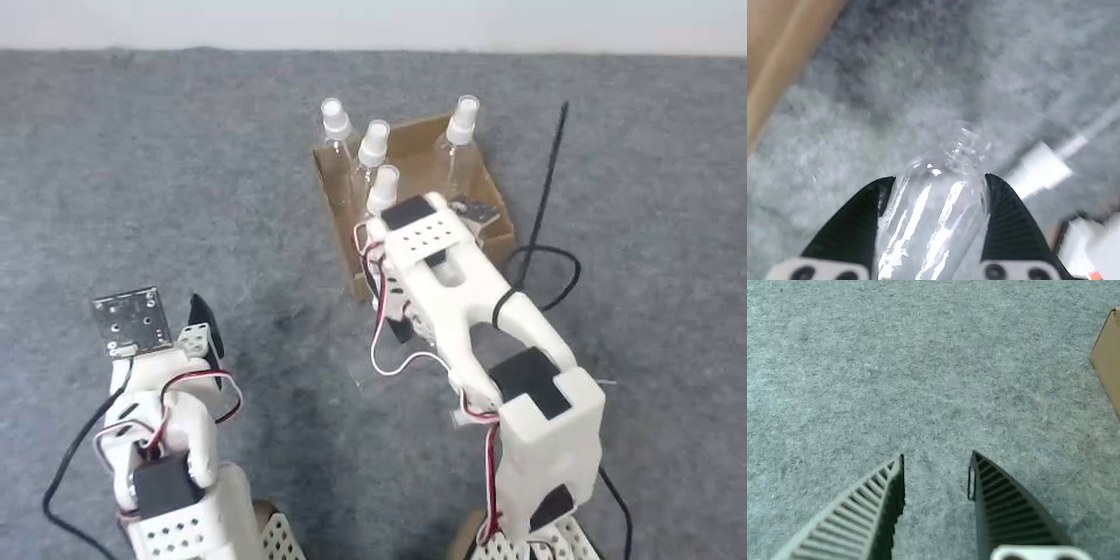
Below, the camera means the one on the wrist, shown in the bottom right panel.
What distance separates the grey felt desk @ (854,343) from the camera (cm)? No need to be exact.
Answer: Approx. 28 centimetres
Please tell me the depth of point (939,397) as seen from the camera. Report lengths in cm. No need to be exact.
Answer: Approx. 24 centimetres
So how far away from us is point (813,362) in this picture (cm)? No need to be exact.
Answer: Approx. 27 centimetres
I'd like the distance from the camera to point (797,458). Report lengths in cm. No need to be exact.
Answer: Approx. 22 centimetres
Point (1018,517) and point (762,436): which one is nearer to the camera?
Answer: Point (1018,517)
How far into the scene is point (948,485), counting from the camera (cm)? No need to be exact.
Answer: Approx. 21 centimetres
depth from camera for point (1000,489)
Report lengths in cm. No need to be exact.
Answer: Approx. 10 centimetres
